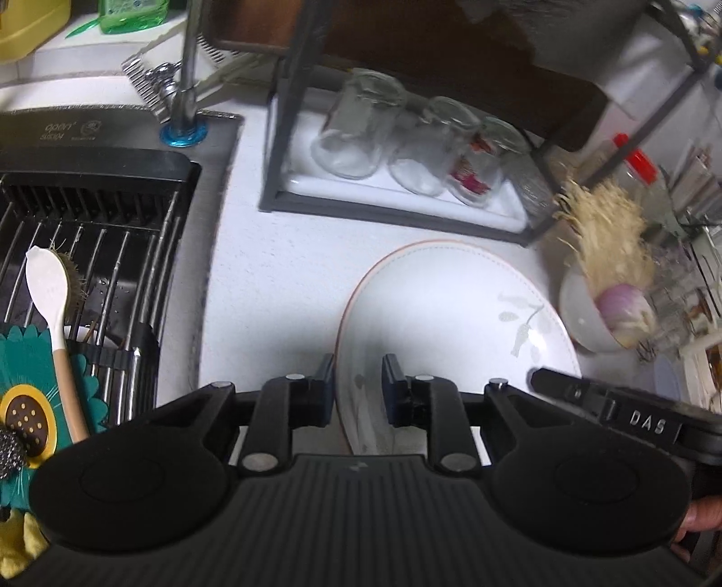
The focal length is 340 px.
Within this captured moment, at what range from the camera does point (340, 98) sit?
9.57 inches

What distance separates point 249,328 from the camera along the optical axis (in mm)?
200

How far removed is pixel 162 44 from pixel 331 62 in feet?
0.627

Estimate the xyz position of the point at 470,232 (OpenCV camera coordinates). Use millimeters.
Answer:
(108, -51, 319)

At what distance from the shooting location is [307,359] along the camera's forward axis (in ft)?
0.671

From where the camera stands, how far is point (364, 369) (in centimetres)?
16.2

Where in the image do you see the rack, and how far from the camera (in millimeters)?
[289, 135], 186 millimeters

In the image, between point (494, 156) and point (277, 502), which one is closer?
point (277, 502)

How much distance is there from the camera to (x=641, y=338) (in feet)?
0.788

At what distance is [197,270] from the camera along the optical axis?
20.4cm

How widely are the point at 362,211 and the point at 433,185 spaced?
0.310 ft

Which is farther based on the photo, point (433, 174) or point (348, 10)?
point (433, 174)

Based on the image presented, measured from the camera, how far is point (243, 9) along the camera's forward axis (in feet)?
0.589

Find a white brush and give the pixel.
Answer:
[49,289]

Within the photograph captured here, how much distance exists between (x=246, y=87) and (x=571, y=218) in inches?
13.93

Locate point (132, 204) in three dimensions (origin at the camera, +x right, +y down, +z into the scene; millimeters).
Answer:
(-201, -70, 245)

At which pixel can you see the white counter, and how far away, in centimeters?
(271,280), 22.1 centimeters

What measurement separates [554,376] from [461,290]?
0.292 ft

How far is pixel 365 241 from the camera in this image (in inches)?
10.52

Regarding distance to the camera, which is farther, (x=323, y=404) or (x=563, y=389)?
(x=563, y=389)
